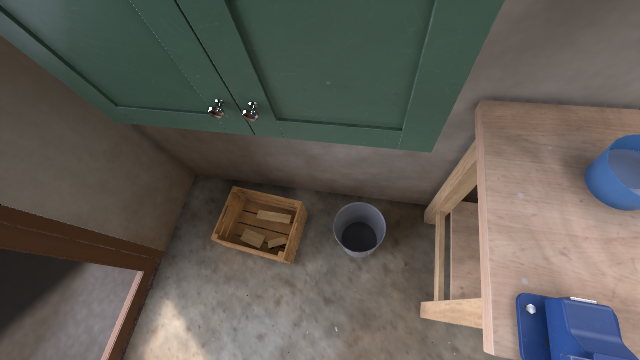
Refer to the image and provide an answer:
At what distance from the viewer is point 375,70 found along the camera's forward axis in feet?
1.396

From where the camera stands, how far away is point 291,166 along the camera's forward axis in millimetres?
1425

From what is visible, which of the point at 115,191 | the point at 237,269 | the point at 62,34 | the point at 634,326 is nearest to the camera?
the point at 62,34

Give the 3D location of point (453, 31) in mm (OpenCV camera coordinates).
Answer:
(162, -180, 338)

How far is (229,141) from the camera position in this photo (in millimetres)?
1298

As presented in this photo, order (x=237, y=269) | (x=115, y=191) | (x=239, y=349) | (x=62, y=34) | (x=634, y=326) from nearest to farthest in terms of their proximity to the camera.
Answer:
(x=62, y=34) < (x=634, y=326) < (x=115, y=191) < (x=239, y=349) < (x=237, y=269)

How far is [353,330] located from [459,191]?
82.7cm

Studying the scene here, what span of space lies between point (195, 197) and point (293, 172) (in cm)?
71.3

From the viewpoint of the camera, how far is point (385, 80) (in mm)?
440

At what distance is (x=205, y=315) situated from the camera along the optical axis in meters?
1.466

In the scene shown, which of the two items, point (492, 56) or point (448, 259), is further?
point (448, 259)

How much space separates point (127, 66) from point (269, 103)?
27.4cm

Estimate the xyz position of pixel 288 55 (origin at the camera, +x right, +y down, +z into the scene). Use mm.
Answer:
(-49, -192, 430)

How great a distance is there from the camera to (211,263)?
157.5 centimetres

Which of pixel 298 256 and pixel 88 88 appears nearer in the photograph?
pixel 88 88

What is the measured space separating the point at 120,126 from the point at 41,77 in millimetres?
331

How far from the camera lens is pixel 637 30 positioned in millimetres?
542

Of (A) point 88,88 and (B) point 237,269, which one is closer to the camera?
(A) point 88,88

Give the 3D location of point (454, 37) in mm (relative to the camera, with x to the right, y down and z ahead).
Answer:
(166, -176, 345)

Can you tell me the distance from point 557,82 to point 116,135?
158.6 centimetres

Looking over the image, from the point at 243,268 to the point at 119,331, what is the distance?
657 millimetres

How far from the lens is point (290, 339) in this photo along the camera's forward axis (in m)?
1.374

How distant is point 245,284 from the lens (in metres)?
1.504
